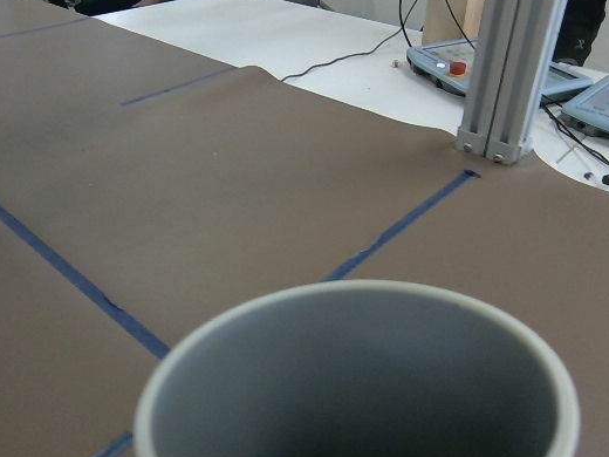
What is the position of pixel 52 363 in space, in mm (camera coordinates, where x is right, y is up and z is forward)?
(-157, -84, 335)

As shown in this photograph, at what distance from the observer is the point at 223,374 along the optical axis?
0.131m

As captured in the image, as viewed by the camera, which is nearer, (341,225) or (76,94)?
(341,225)

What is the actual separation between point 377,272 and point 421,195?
122mm

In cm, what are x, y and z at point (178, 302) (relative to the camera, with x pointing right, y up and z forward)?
(-8.9, -5.3, 38.2)

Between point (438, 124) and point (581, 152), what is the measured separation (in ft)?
0.686

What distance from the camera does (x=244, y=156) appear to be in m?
0.564

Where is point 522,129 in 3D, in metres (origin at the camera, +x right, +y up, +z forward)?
(0.204, 0.092, 0.507)

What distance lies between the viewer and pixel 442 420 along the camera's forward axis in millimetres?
142

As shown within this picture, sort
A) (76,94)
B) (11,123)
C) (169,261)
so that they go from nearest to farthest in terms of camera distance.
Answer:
(169,261) < (11,123) < (76,94)

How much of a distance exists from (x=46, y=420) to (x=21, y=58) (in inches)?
27.17

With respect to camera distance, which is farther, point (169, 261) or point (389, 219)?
point (389, 219)

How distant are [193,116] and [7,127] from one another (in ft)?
0.693

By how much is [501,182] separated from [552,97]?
473mm

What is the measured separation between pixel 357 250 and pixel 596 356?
0.179 meters

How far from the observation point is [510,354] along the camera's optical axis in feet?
0.400

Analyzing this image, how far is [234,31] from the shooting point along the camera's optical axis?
128.0 cm

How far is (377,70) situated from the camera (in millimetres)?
1065

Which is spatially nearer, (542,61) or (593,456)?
(593,456)

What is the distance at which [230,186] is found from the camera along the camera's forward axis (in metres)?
0.512

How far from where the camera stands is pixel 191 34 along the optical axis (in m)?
1.244

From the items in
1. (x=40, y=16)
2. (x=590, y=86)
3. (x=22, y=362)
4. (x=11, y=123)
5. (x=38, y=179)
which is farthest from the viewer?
(x=40, y=16)

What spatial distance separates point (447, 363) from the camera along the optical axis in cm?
13.7
